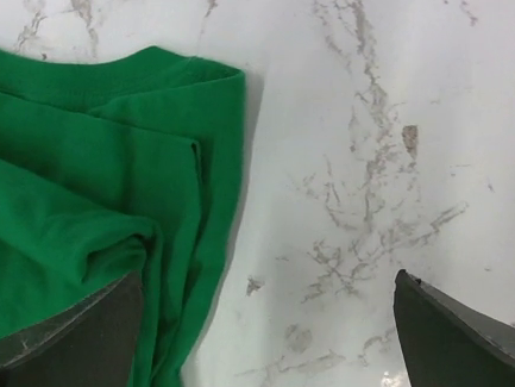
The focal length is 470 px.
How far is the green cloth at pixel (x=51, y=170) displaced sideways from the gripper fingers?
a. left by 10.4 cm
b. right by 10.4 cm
a
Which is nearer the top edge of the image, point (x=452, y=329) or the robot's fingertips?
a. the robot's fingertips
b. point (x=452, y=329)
a
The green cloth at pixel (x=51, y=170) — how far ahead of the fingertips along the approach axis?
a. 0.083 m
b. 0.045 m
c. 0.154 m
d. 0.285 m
a
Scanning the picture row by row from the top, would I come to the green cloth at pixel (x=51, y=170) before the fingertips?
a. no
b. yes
b
